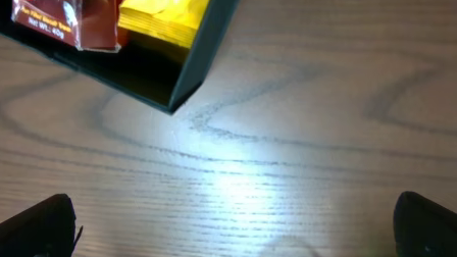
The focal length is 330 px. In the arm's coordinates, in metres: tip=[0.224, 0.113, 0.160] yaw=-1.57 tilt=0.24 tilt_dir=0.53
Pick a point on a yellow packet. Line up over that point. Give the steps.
Yellow packet: at (163, 8)
Going straight down, the gripper lands at: (257, 94)
Offset right in the picture ≈ -0.051 m
Offset up in the picture ≈ 0.063 m
Picture right, in the arm's axes = (cos(yaw), sin(yaw)) = (cos(-1.57), sin(-1.57)) = (0.001, -1.000)
Picture up, in the arm's axes = (-sin(yaw), cos(yaw)) = (1.000, 0.001)
Move = offset right × picture right + offset up × picture up = -0.051 × (0.001, -1.000) + 0.063 × (1.000, 0.001) = (0.063, 0.051) m
Goal = tip + move = (0.224, 0.113) + (0.063, 0.051) = (0.287, 0.164) m
Distance to move = √(0.063² + 0.051²) = 0.081 m
Lined up to begin with (within 0.02 m)? 0.081 ≥ 0.02, so no
